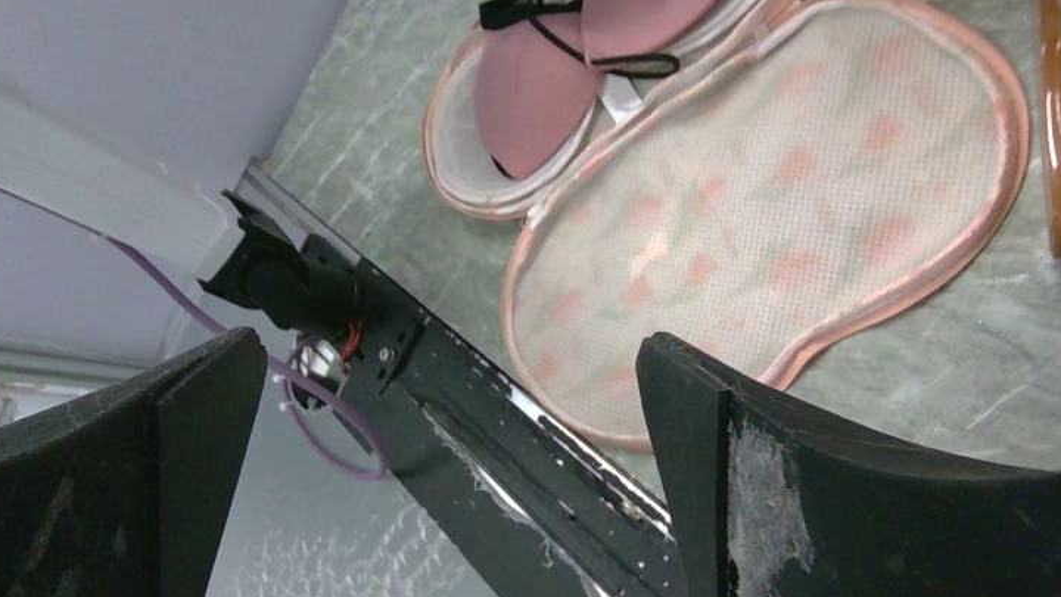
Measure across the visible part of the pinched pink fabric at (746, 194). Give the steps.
Real span ≈ 17.6 cm
Opposite edges: (682, 94), (839, 336)
Span in the image = √((839 - 682)² + (336 - 94)²) = 288 px
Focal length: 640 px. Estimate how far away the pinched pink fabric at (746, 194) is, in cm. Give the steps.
Depth = focal length × real span / span in the image = 640 × 17.6 / 288 = 39.1 cm
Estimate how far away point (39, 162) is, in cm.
36.8
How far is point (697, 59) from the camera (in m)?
0.408
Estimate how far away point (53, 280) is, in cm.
68.9
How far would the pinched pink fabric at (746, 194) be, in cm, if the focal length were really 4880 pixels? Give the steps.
Depth = focal length × real span / span in the image = 4880 × 17.6 / 288 = 298.2 cm
